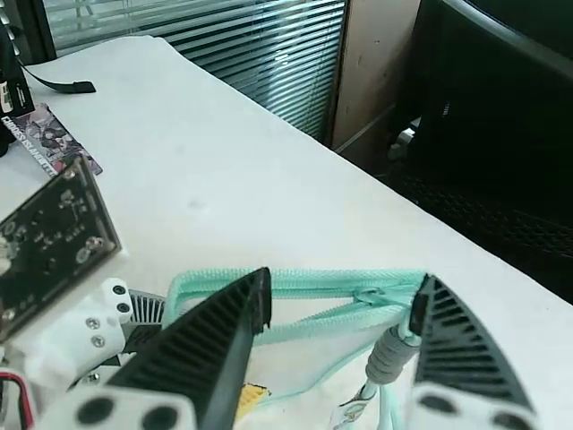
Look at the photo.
**Question:** What is the distance between the camera and point x=497, y=87? Answer in cm.
**Answer:** 54.8 cm.

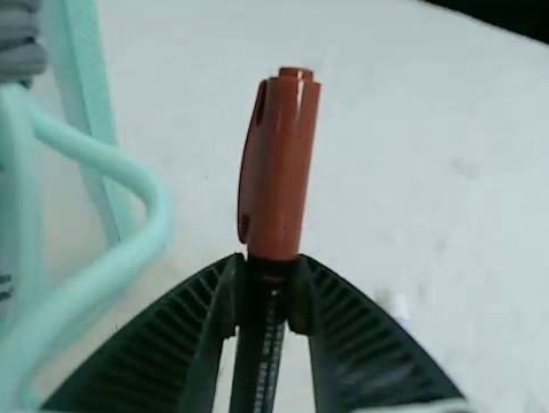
**Question:** What is the distance between the camera and point x=250, y=96? Answer in cm.
**Answer:** 33.2 cm.

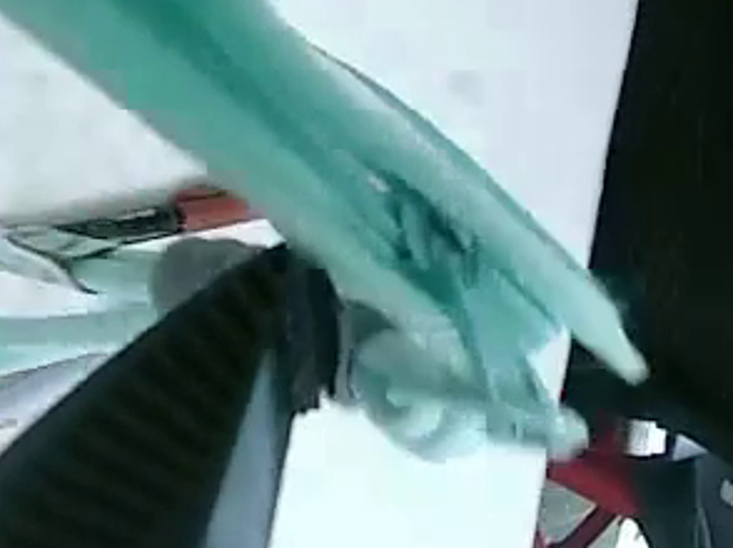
**Question:** What is the distance between the camera and point x=13, y=265? Answer in cm.
**Answer:** 31.1 cm.

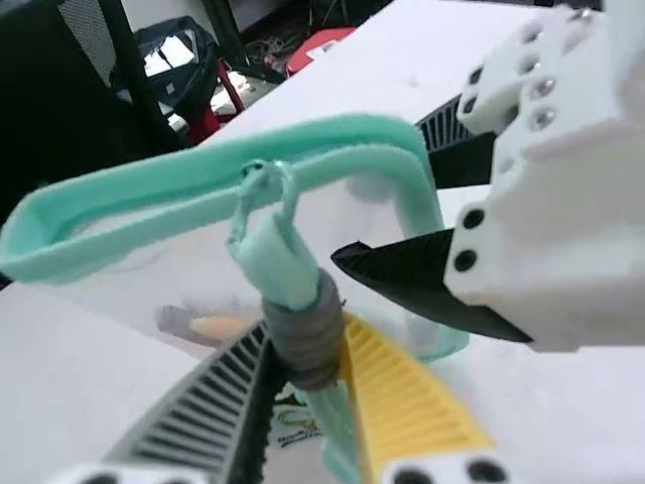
**Question:** What is the distance between the camera and point x=386, y=48? Answer in cm.
**Answer:** 58.2 cm.

